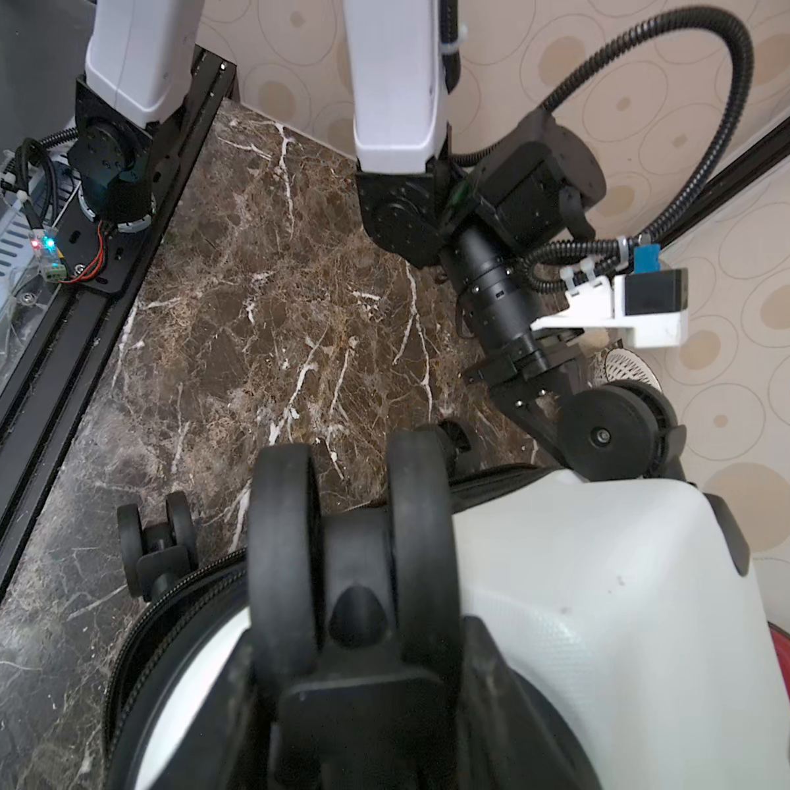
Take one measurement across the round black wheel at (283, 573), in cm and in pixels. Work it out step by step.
True span: about 1.2 cm
Edges: (248, 573), (319, 573)
Span in pixels = 319 - 248 = 71 px
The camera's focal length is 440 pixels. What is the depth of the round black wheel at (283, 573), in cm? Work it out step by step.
Distance = focal length * true span / span in pixels = 440 * 1.2 / 71 = 7.4 cm
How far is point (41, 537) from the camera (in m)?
0.34
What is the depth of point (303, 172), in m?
0.61
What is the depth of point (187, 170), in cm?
53.4
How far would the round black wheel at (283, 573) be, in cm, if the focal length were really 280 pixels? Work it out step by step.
Distance = focal length * true span / span in pixels = 280 * 1.2 / 71 = 4.7 cm
